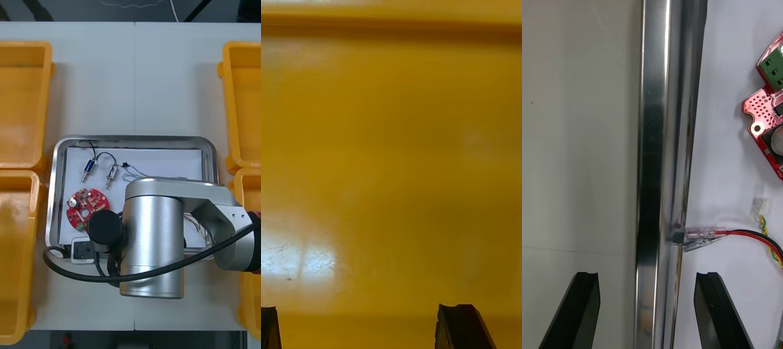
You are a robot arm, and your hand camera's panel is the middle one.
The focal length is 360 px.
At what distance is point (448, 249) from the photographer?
11.01 inches

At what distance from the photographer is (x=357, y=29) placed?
0.208m

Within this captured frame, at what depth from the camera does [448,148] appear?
0.246m

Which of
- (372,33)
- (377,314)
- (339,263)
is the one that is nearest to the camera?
(372,33)

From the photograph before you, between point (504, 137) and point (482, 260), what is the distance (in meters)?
0.100

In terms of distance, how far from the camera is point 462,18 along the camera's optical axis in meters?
0.156

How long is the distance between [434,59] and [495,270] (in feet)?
0.564

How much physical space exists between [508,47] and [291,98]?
0.141 m

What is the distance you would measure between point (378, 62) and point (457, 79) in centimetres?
5.2

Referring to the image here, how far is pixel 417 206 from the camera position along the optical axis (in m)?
0.262

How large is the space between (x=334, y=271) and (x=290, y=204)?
0.067 metres

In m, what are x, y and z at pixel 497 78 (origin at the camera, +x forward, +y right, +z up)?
(0.230, 0.068, 0.062)

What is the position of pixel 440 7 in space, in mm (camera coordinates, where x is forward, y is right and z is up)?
(152, 21, 73)

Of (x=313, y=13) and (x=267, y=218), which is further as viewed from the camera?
(x=267, y=218)

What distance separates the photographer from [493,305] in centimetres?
30.6

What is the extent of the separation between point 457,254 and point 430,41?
160mm

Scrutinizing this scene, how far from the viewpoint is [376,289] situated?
0.289 metres

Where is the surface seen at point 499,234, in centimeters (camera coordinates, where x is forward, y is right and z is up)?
(27.9, 8.1, -4.5)

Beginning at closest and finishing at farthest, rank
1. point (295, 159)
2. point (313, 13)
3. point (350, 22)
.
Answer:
point (313, 13) → point (350, 22) → point (295, 159)

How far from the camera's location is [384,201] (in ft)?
0.847

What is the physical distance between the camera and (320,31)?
207mm

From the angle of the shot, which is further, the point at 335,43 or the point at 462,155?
the point at 462,155

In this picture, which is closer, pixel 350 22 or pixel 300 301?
pixel 350 22
